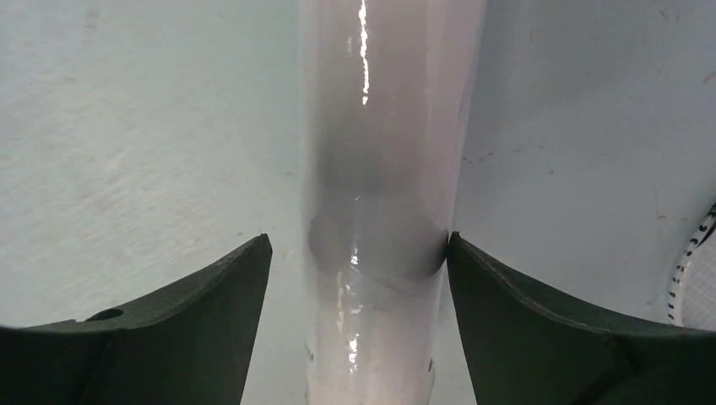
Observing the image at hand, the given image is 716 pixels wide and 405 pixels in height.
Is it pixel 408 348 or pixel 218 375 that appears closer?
pixel 218 375

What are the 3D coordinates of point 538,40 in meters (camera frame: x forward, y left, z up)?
(0.175, -0.086, 0.079)

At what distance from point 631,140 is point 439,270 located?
150mm

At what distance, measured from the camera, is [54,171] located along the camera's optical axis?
157mm

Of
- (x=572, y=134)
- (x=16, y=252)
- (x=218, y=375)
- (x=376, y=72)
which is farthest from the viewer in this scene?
(x=572, y=134)

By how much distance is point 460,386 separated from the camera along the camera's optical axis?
0.889 ft

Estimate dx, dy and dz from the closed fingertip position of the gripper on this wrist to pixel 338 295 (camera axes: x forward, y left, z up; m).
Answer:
(-0.002, 0.008, -0.021)

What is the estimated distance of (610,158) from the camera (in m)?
0.21

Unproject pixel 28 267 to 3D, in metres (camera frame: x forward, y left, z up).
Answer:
(0.173, 0.159, -0.031)

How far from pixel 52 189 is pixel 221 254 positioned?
0.08 meters

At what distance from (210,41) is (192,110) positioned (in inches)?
1.18

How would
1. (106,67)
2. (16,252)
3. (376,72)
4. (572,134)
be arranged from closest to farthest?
1. (376,72)
2. (106,67)
3. (16,252)
4. (572,134)

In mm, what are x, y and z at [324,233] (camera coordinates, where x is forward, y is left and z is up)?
(142, 14, -12)

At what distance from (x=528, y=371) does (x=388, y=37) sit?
0.10 metres

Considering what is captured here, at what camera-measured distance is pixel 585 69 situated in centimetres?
18.6

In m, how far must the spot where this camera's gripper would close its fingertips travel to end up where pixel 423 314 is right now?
0.04

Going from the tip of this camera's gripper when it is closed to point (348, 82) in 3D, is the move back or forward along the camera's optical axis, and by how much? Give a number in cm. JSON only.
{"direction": "back", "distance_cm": 3.0}

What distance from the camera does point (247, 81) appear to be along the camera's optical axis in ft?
0.52

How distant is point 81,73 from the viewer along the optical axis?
145 mm

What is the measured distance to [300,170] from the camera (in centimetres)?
17.9

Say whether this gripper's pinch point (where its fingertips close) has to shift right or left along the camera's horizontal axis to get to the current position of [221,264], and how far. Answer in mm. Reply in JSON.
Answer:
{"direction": "left", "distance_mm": 41}

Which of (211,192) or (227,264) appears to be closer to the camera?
(227,264)

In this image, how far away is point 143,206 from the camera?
171 mm

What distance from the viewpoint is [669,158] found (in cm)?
22.0

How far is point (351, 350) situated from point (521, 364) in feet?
0.28

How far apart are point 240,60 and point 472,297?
5.16 inches
